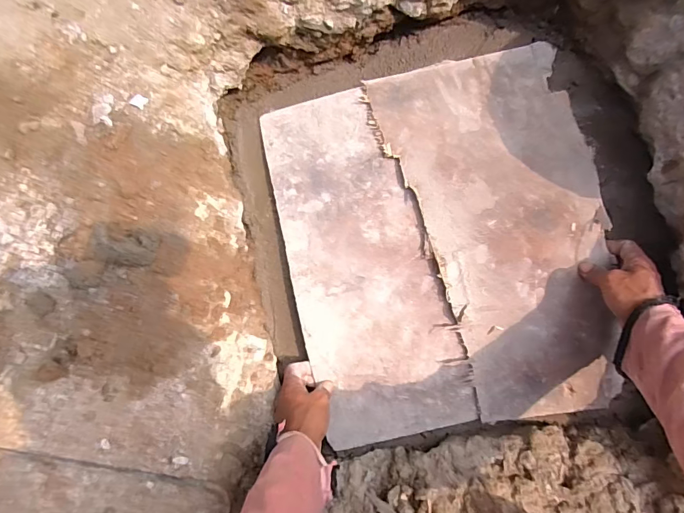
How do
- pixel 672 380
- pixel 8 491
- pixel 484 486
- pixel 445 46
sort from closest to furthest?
pixel 672 380 < pixel 484 486 < pixel 8 491 < pixel 445 46

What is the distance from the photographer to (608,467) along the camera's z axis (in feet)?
1.486

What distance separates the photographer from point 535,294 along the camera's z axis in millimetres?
511

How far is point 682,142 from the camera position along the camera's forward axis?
415 mm

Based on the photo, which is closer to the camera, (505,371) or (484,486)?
(484,486)

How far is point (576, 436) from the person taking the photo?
0.496 m

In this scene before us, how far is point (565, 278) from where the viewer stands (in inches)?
19.85

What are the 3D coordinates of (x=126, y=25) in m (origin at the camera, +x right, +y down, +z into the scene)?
(-0.259, -0.280, 0.529)

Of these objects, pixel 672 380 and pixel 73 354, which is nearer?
pixel 672 380

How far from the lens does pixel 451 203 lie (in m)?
0.540

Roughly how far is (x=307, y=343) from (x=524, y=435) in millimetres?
305

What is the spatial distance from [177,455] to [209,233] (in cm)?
24.9

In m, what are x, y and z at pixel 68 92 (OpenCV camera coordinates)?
(-0.331, -0.200, 0.539)

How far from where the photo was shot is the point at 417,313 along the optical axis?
1.799 ft

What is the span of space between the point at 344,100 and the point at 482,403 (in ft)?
1.541

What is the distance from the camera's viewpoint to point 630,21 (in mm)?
454

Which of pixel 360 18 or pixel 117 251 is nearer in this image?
pixel 117 251

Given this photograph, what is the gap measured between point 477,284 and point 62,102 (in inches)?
22.21

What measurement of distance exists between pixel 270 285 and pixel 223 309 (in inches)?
4.62

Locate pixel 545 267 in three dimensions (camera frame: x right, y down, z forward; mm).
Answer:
(263, 14, 509)

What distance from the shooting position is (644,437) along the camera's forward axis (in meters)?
0.467

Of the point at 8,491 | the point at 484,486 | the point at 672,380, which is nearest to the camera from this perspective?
the point at 672,380

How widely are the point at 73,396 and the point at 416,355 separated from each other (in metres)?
0.410
